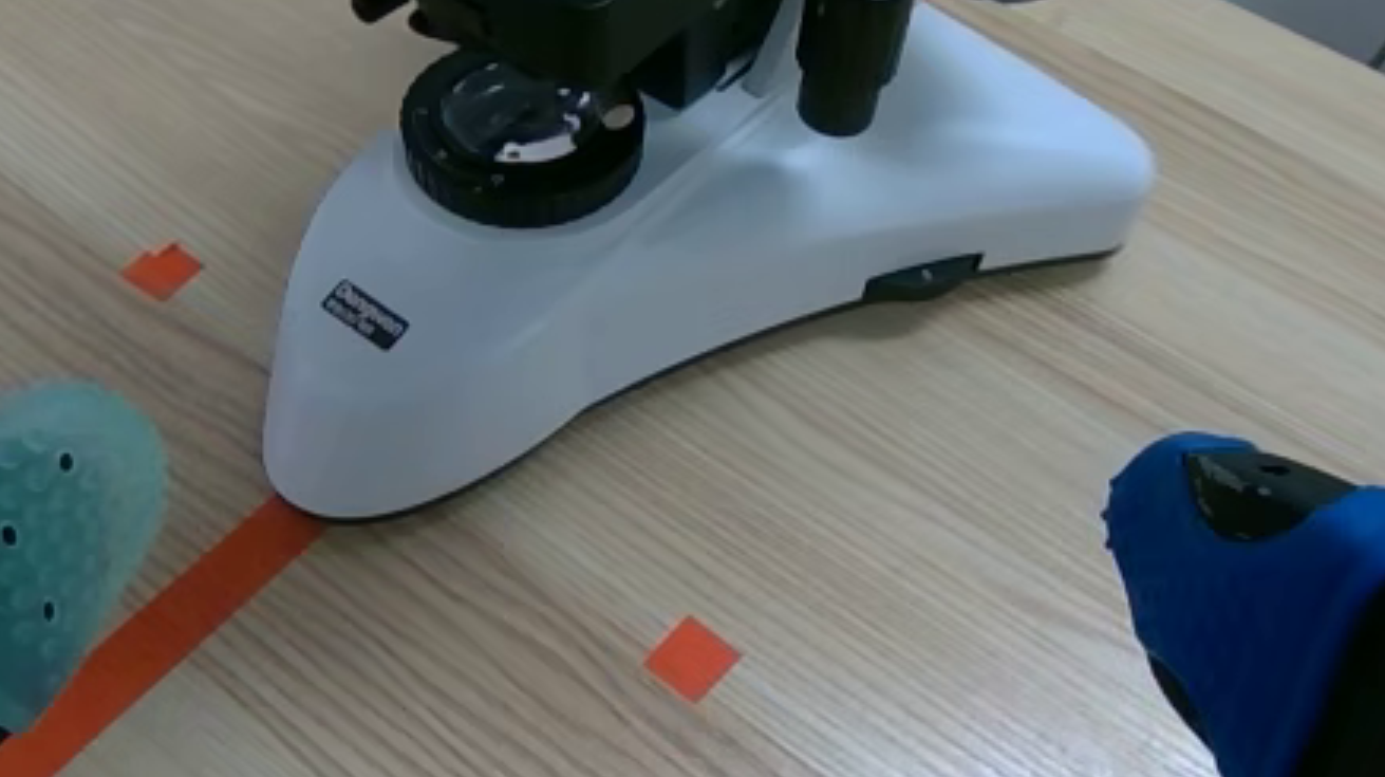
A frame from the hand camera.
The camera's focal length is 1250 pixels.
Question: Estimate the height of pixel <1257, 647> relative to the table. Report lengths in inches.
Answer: approximately 9.1 inches

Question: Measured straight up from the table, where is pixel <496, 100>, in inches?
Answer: approximately 3.6 inches

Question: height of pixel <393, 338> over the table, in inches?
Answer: approximately 2.3 inches

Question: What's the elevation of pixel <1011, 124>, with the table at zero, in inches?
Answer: approximately 2.0 inches

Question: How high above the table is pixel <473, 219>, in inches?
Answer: approximately 2.9 inches

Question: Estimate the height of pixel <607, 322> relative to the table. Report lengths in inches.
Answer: approximately 2.0 inches

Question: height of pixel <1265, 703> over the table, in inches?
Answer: approximately 9.0 inches

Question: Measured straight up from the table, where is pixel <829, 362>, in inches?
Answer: approximately 0.0 inches

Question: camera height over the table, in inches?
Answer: approximately 12.4 inches

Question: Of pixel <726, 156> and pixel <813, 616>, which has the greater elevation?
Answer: pixel <726, 156>

